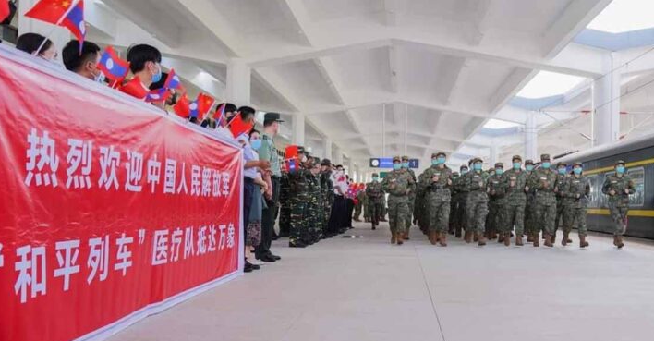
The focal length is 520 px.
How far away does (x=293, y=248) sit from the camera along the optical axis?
8.73 meters

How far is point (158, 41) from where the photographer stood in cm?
1196

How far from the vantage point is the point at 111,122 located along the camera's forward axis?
9.50 feet

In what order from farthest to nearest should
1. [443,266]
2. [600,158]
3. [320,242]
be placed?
[600,158]
[320,242]
[443,266]

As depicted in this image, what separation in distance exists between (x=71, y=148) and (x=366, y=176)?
5121cm

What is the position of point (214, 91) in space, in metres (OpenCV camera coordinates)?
(-3.67, -2.60, 16.94)

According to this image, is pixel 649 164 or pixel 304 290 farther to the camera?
pixel 649 164

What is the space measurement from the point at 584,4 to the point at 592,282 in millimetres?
7874

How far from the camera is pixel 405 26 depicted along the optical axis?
515 inches

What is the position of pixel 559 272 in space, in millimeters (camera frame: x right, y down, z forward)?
(2596, 1135, 5733)

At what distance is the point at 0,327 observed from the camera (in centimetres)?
200

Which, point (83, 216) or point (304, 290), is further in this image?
point (304, 290)

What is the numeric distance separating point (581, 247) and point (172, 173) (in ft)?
25.8

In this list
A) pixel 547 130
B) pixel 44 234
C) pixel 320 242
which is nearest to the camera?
pixel 44 234

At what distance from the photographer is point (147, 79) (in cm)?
384

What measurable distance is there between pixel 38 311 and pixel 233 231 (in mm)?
2771

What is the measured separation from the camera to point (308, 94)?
1953 centimetres

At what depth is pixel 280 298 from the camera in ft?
13.2

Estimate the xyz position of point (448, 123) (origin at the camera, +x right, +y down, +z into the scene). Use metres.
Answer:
(6.58, -2.55, 27.86)

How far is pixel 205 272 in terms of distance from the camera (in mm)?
4345

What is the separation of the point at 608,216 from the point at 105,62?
41.1 ft

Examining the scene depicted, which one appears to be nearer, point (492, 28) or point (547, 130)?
point (492, 28)

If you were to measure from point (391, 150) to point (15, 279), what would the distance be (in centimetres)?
3849
